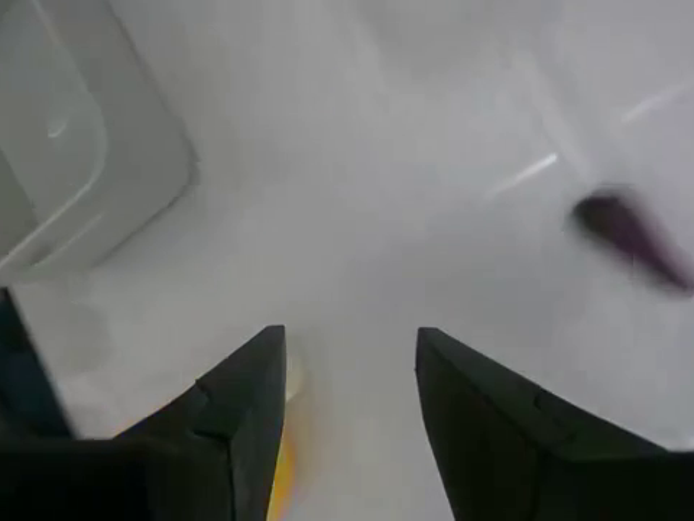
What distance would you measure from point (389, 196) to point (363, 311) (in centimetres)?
6.3

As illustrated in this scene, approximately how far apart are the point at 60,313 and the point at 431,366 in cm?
30.9

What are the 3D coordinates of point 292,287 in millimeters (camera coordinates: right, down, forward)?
(-31, 15, 264)

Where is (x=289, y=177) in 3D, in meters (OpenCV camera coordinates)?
(-0.032, -0.046, 0.260)

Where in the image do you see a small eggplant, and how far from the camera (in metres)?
(635, 240), 0.215 metres

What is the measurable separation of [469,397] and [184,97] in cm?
25.8

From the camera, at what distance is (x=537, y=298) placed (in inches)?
9.04

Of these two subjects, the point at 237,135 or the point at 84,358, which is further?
the point at 84,358

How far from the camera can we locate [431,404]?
0.096m

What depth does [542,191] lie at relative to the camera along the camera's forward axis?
0.225 metres

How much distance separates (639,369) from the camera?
22.0cm

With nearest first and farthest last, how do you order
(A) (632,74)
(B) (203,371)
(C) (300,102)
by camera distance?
1. (A) (632,74)
2. (C) (300,102)
3. (B) (203,371)

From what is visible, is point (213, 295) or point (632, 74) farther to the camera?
point (213, 295)

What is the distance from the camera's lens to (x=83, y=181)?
0.975 ft

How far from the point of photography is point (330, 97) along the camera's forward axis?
9.84 inches

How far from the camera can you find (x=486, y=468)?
75 millimetres

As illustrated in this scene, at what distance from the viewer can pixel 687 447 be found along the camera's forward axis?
0.217 meters

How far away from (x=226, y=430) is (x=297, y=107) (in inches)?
8.79
